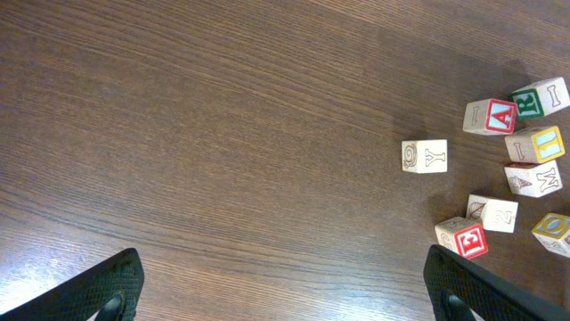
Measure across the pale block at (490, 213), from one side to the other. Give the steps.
True size ≈ 3.0 cm
Opposite edges: (488, 229), (493, 198)
Apparent size = √((493 - 488)² + (229 - 198)²) = 31 px
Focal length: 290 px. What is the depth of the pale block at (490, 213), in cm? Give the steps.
Depth = focal length · true size / apparent size = 290 · 3.0 / 31 = 28.1 cm
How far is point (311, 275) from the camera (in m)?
0.293
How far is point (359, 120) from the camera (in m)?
0.290
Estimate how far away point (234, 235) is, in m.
0.283
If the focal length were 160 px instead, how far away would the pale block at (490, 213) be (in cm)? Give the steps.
Depth = focal length · true size / apparent size = 160 · 3.0 / 31 = 15.5 cm
